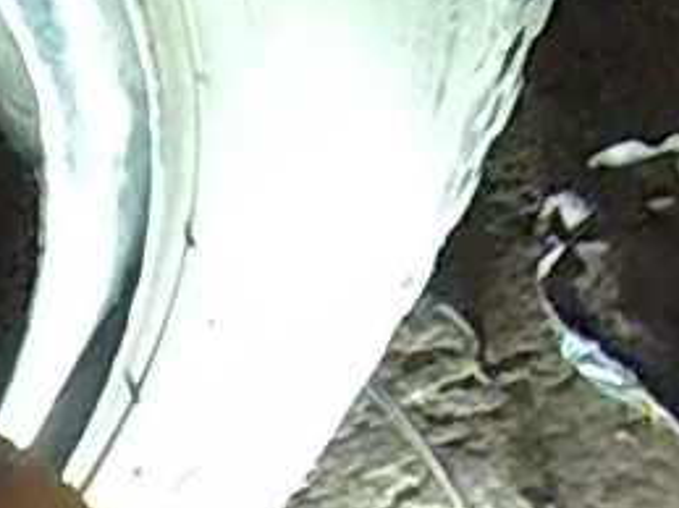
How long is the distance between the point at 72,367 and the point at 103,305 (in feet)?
0.071

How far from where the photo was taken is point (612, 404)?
0.811 meters

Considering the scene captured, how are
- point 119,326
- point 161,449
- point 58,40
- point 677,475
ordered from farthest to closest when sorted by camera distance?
point 677,475, point 161,449, point 119,326, point 58,40

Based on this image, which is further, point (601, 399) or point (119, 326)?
point (601, 399)

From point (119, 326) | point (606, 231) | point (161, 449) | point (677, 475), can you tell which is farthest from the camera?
point (606, 231)

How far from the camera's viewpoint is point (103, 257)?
1.253 feet

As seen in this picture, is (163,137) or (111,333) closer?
(163,137)

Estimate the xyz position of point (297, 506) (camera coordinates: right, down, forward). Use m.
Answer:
(-0.021, 0.125, 0.770)

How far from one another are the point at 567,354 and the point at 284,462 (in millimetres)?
351

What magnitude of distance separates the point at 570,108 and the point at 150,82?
1.898 ft

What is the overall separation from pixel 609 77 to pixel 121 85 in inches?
22.81

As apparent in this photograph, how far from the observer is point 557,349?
82.7 centimetres

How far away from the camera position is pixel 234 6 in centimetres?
32.7

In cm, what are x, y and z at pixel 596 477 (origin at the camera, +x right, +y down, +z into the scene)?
(12.8, 11.2, 79.1)

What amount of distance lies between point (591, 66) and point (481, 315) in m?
0.155

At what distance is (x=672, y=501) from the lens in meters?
0.786

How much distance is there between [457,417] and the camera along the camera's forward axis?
2.640 feet

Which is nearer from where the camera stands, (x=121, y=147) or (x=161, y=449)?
(x=121, y=147)

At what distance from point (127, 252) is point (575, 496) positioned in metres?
0.452

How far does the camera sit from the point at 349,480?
30.70 inches

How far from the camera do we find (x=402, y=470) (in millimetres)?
779

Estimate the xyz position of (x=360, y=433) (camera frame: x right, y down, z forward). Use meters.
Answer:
(0.010, 0.090, 0.786)

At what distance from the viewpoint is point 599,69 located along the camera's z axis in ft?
2.881
